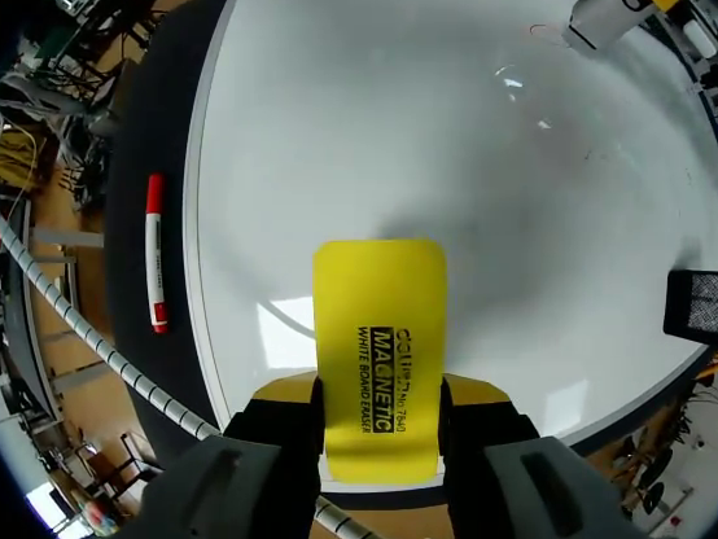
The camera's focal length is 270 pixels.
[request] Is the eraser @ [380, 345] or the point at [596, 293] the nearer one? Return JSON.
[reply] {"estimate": "eraser @ [380, 345]"}
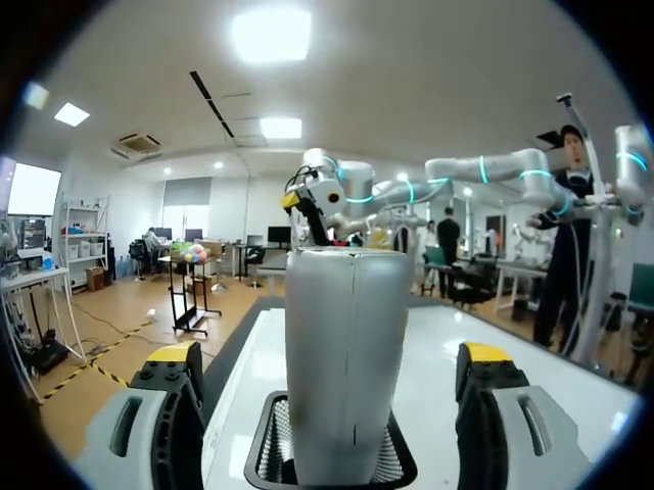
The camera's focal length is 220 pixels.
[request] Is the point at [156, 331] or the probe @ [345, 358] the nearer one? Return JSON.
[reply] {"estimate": "probe @ [345, 358]"}
